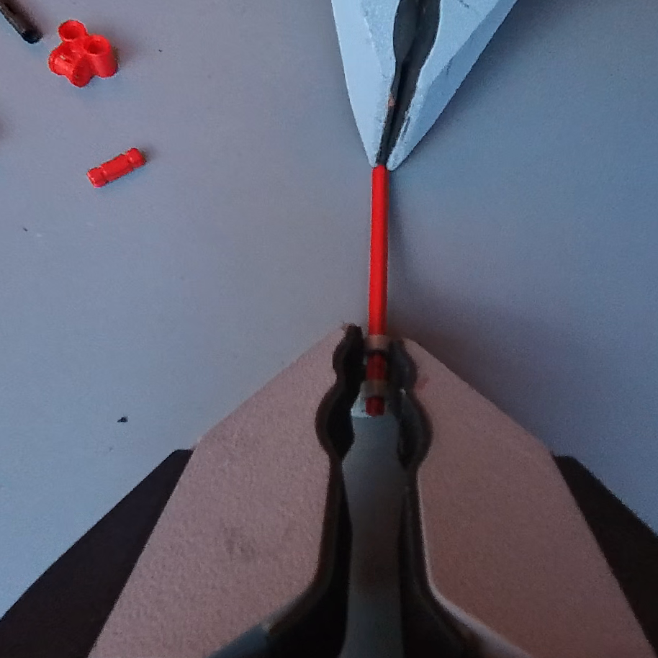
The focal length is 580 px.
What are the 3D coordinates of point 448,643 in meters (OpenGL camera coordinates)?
(0.015, -0.038, -0.064)

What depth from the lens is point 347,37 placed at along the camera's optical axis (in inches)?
6.48

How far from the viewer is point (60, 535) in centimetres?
13.8

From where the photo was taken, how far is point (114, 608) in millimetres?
69

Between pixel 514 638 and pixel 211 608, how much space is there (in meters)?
0.036

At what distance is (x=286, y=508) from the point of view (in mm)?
83

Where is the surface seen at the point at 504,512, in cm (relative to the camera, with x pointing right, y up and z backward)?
(2.6, -2.7, -7.9)

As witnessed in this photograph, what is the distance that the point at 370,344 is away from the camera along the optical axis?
14.8cm

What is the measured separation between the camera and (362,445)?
0.148 meters

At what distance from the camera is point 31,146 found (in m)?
0.178

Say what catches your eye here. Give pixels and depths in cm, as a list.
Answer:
- thin red rod (381, 246): 16.2 cm
- grey table (61, 308): 16.0 cm

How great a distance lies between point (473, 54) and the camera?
16.6 centimetres
